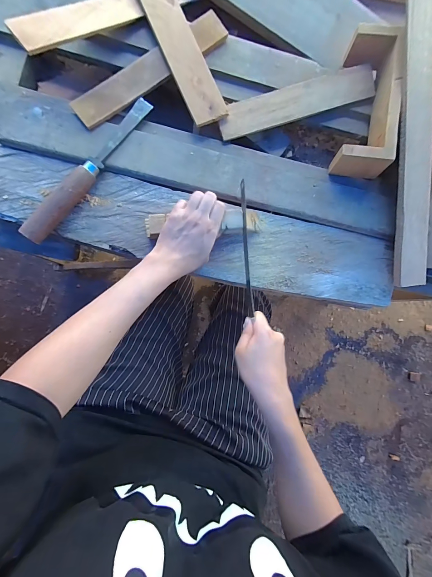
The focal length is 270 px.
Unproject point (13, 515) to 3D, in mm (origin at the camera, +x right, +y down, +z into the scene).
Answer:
(-139, 156, 187)

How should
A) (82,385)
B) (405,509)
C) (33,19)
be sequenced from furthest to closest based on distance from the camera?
1. (405,509)
2. (33,19)
3. (82,385)

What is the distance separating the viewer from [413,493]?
3.865 ft

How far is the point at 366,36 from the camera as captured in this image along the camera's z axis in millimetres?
425

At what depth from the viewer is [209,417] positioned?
45.8cm

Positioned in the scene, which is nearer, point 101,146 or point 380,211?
point 101,146

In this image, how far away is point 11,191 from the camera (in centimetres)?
40.3

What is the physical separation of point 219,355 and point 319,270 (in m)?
0.239

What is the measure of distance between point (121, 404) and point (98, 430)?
4.3 cm

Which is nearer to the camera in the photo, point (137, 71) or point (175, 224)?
point (175, 224)

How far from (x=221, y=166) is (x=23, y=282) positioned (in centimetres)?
95.3

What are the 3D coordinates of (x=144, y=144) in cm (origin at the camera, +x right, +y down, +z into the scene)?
(-11.0, -22.1, 42.1)

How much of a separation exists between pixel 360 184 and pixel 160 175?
1.089ft

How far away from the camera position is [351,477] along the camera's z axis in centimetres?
113.9

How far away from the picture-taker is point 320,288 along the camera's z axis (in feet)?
1.477

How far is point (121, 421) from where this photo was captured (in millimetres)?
416

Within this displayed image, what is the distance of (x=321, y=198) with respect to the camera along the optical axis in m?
0.444

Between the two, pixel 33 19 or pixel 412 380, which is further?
pixel 412 380

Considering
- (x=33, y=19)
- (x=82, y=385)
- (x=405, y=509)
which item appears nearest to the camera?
(x=82, y=385)

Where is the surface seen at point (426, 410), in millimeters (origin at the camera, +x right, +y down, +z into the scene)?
(927, 539, 1205)

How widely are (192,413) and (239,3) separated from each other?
2.262 ft

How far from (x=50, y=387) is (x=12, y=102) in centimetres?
42.0

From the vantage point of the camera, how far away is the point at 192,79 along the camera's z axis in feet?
1.363
